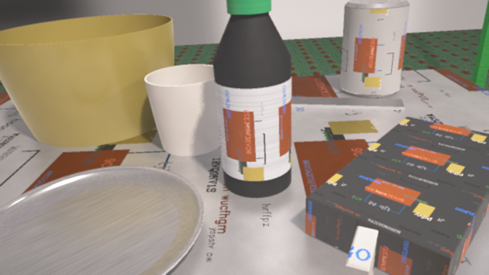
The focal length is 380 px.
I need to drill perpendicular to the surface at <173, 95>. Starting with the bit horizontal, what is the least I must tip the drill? Around 3 deg.
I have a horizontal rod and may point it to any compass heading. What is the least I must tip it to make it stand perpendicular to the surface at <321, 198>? Around 89 deg.
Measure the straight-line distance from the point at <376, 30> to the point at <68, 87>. Around 13.0 inches.
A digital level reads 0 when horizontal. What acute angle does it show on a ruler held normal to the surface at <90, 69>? Around 6 deg.
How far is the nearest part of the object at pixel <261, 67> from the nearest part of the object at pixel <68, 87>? Around 4.5 inches.
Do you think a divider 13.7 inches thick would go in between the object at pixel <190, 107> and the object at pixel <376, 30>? No.
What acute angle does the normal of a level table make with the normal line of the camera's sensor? Around 65 deg.
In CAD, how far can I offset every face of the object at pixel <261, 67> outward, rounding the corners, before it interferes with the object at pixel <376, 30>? Around 7.7 inches.
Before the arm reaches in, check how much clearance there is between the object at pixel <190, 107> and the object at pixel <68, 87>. Around 0.5 inches.
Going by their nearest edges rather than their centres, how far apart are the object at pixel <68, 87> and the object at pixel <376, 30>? Around 8.0 inches.
